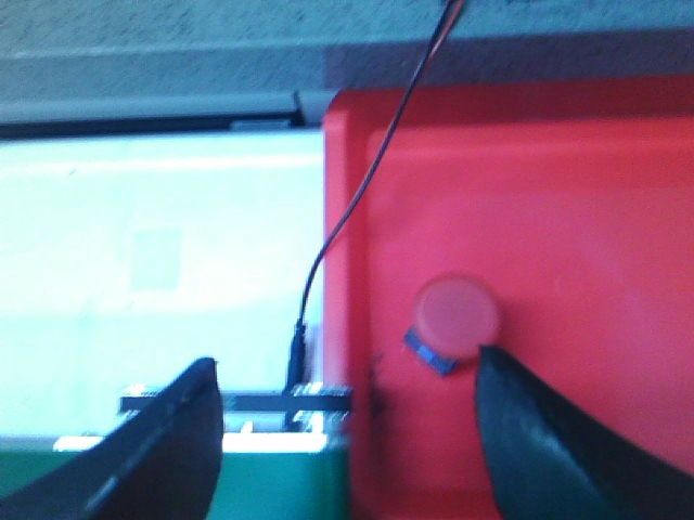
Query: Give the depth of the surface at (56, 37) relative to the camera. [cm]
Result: around 26.8 cm
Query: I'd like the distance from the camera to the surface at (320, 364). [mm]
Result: around 295 mm
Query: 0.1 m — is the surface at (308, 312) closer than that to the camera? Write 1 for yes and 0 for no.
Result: 0
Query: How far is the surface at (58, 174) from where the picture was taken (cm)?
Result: around 35.4 cm
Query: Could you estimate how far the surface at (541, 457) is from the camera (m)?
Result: around 0.084 m
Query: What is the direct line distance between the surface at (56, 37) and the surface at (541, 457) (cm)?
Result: around 28.7 cm
